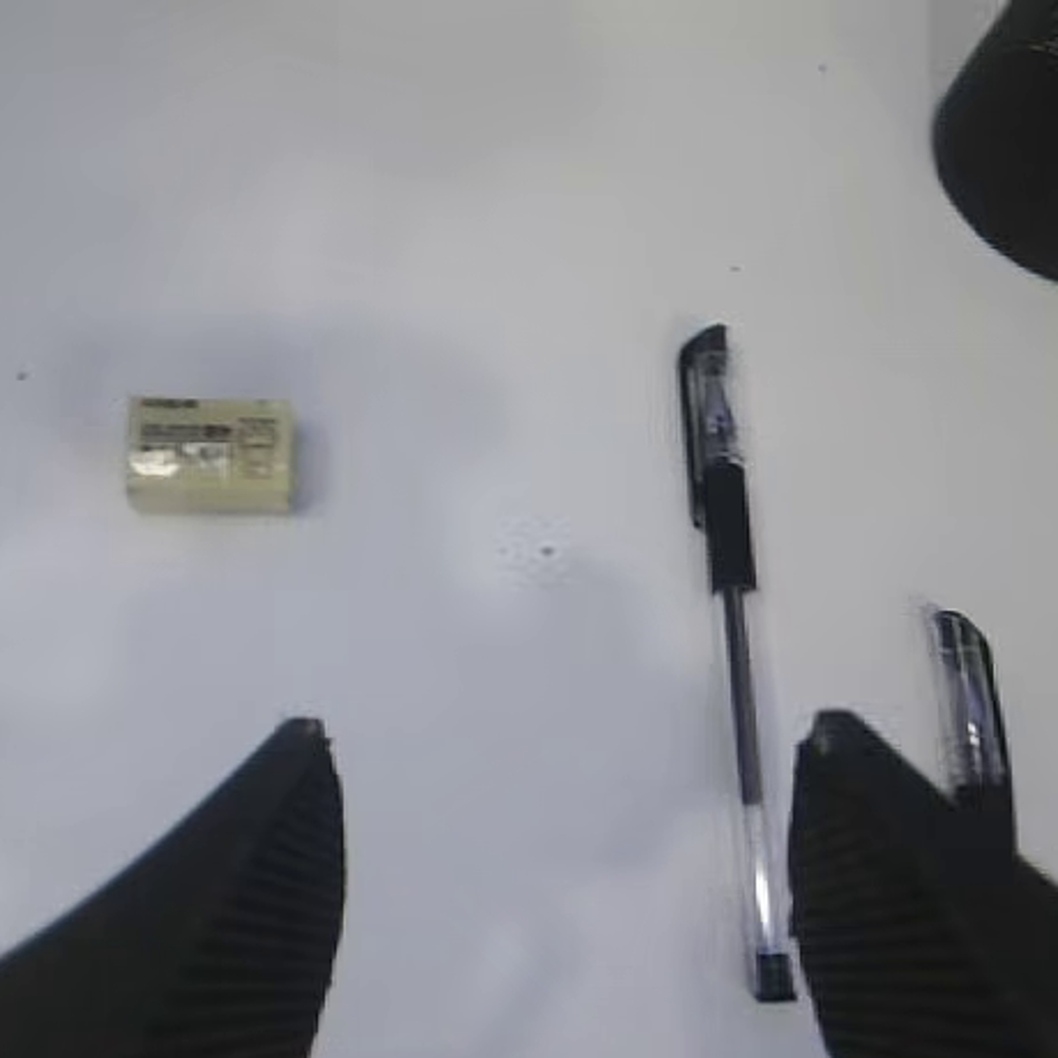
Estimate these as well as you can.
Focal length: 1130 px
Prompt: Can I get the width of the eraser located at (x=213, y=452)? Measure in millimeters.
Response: Roughly 24 millimeters.

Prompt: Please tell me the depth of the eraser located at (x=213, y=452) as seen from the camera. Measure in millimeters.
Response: Roughly 232 millimeters.

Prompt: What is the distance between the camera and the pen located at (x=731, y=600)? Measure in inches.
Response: Roughly 9.9 inches.

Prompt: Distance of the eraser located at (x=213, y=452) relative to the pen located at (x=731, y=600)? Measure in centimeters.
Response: Roughly 11.6 centimeters.

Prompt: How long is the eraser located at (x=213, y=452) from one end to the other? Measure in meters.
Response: Roughly 0.034 meters.

